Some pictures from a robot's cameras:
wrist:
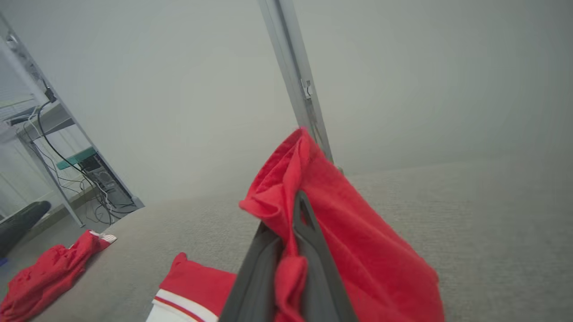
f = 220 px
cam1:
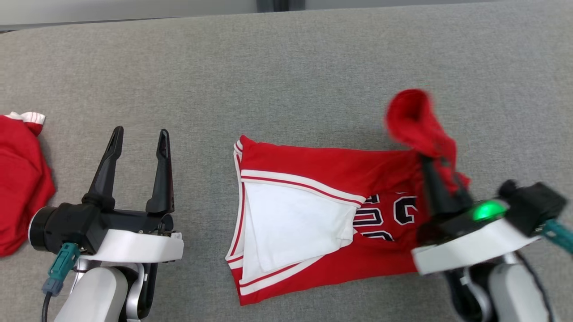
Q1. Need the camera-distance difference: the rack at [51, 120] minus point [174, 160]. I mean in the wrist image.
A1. 19.8 centimetres

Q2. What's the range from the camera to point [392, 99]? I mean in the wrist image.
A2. 54.1 centimetres

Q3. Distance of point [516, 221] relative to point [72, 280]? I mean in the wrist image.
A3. 62.7 centimetres

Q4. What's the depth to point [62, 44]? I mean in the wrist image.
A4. 73.9 centimetres

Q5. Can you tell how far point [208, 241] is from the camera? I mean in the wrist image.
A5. 33.7 centimetres

